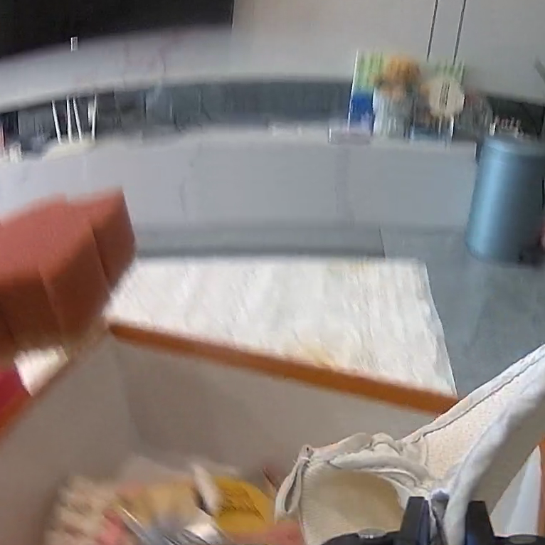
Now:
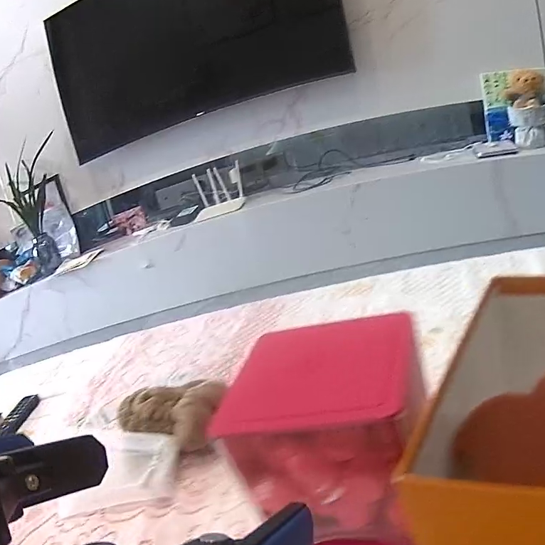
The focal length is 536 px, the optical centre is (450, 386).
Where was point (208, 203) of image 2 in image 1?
[61, 139]
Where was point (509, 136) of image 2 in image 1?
[367, 122]
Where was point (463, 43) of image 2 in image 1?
[349, 18]
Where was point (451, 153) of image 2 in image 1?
[305, 128]
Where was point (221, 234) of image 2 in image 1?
[64, 174]
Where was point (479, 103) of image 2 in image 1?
[348, 82]
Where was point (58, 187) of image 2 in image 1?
out of view
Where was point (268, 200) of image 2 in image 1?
[115, 148]
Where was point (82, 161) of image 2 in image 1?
out of view
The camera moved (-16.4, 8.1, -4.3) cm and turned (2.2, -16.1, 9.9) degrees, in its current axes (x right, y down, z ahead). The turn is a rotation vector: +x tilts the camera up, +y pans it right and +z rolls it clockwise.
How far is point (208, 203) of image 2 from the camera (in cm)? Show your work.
Same point in image 1: (61, 139)
Lens distortion: too large to triangulate
Estimated depth: about 187.6 cm
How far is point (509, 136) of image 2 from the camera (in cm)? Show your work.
Same point in image 1: (367, 122)
Lens distortion: too large to triangulate
Estimated depth: about 184.1 cm
